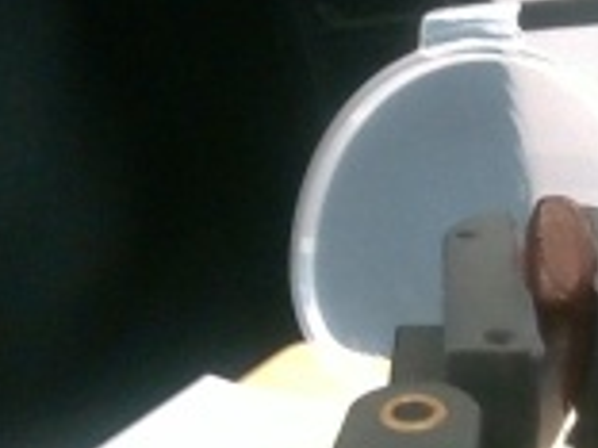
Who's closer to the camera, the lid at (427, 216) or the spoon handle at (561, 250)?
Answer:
the spoon handle
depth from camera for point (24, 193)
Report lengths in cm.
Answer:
131.0 centimetres
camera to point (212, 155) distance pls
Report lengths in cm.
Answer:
151.4 centimetres
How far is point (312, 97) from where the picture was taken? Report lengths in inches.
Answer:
61.9 inches
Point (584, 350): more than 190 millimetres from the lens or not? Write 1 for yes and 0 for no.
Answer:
0
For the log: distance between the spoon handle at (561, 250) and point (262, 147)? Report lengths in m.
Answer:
1.499 metres
